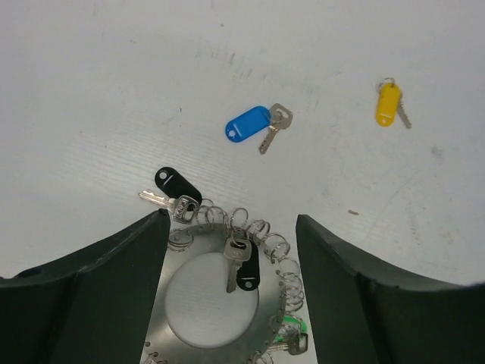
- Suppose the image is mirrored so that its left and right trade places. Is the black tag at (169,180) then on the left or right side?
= right
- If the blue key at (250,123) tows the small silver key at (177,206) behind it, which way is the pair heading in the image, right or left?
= right
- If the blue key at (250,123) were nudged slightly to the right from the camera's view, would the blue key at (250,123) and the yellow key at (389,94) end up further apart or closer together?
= closer together
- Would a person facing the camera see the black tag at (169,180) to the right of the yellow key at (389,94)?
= yes
